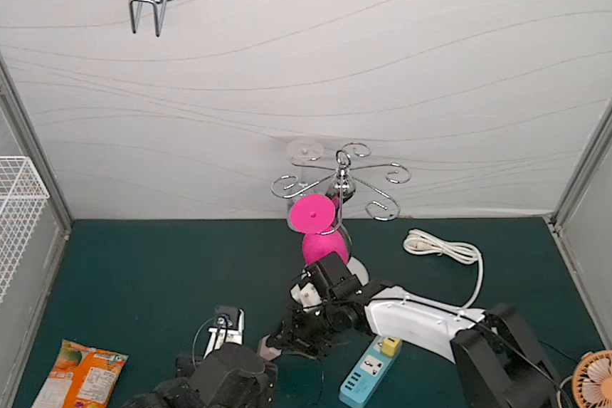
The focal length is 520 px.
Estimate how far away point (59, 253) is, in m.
1.23
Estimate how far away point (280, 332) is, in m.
0.92
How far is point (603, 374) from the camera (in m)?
0.88
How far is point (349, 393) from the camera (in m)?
0.93
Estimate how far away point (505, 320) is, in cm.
59.7
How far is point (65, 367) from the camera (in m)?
0.96
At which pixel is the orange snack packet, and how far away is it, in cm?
(79, 385), 93.5 cm
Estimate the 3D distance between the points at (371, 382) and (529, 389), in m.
0.38
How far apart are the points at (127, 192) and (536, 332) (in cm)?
94.2
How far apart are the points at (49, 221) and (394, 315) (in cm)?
90.8
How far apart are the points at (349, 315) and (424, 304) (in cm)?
12.1
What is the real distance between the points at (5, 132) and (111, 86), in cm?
23.3
